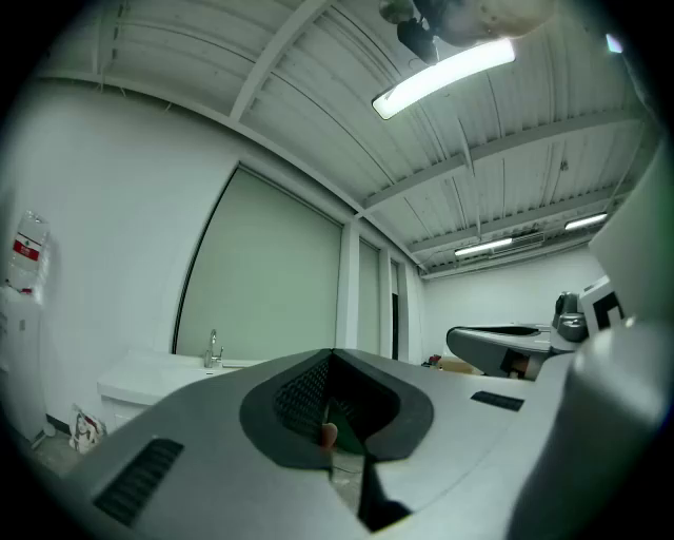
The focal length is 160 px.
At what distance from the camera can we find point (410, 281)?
340.8 centimetres

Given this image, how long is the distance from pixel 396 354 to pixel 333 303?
2.084 metres

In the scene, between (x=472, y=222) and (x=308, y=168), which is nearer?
(x=308, y=168)

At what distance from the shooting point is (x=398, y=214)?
2.397 m

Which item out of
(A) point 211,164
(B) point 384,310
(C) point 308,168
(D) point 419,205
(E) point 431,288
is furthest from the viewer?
(E) point 431,288

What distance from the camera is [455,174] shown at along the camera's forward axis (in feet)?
4.418

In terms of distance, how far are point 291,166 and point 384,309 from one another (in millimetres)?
2456

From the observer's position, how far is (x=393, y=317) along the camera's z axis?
3.067m

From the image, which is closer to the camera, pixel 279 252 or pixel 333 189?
pixel 279 252

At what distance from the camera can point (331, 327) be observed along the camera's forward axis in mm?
1785

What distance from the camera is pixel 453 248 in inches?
117.89

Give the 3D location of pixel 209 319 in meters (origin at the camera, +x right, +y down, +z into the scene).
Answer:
(-0.918, 0.363, 0.963)

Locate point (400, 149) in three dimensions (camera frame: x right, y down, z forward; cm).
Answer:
(71.9, -130.3, 140.0)

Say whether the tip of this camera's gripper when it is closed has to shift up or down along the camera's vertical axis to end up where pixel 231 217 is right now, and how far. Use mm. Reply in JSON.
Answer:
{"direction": "up", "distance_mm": 509}

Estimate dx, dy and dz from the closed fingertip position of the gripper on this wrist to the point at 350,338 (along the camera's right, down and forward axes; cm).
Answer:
(17.7, 73.8, 163.8)

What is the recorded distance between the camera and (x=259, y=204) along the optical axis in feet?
4.715

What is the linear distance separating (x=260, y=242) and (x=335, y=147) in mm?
1264

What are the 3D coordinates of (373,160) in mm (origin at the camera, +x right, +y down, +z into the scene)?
(449, -1248, 1585)

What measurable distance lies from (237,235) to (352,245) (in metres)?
1.405

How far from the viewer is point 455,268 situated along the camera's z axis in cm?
345.2

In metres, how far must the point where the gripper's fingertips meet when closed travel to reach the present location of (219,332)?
1.307

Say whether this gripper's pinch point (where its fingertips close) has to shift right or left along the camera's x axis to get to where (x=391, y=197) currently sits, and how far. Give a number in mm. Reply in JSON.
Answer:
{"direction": "right", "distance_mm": 720}

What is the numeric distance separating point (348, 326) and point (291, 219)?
4.478 ft

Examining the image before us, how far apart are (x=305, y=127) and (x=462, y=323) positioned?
4798 millimetres

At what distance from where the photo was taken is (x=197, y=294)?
94.0 cm

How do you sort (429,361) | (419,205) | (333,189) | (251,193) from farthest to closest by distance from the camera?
(429,361) > (419,205) > (333,189) > (251,193)

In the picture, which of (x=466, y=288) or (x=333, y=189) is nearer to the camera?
(x=333, y=189)
